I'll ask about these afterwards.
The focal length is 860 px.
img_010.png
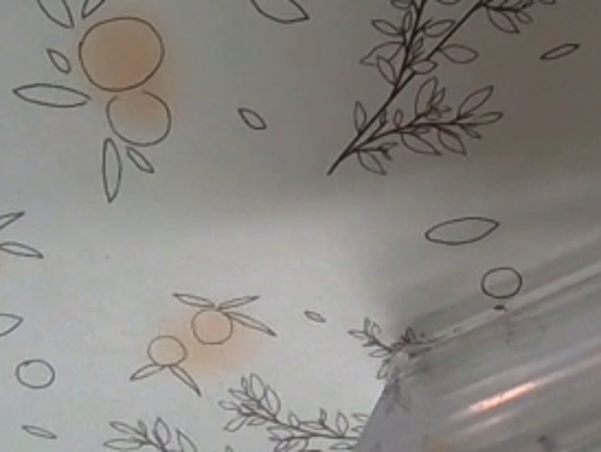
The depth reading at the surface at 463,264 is 14 centimeters.
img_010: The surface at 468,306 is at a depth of 14 centimeters.
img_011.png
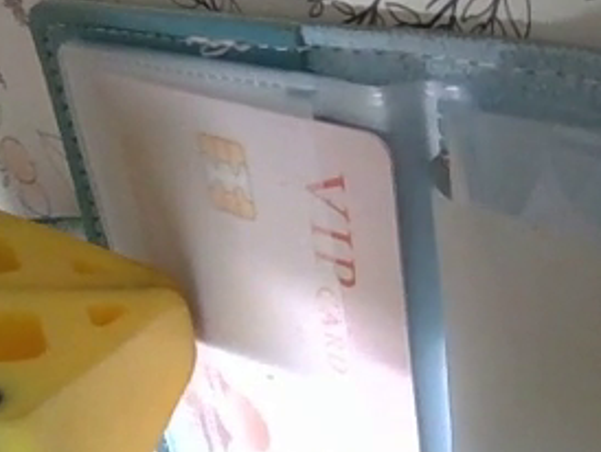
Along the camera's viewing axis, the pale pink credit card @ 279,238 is 11 centimeters out.
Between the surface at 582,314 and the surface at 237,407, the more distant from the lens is the surface at 237,407.
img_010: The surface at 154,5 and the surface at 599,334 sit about 8 centimeters from each other.
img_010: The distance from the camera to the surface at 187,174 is 13 centimeters.
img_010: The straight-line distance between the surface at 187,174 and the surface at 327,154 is 2 centimeters.
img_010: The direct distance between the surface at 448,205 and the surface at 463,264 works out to 1 centimeter.
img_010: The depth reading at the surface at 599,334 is 13 centimeters.
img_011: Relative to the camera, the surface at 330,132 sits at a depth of 10 centimeters.
